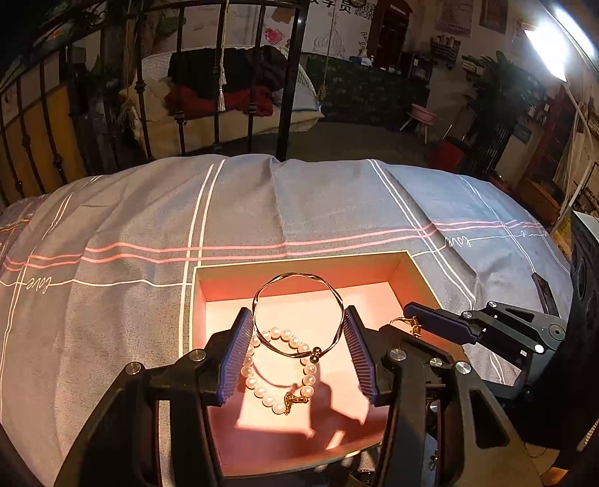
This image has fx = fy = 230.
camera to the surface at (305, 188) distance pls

331 mm.

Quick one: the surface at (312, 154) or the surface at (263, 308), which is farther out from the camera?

The surface at (312, 154).

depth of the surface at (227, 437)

121 mm.

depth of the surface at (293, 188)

324 mm.

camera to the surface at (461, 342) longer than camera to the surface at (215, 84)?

No.

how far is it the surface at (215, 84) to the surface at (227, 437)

751 mm.

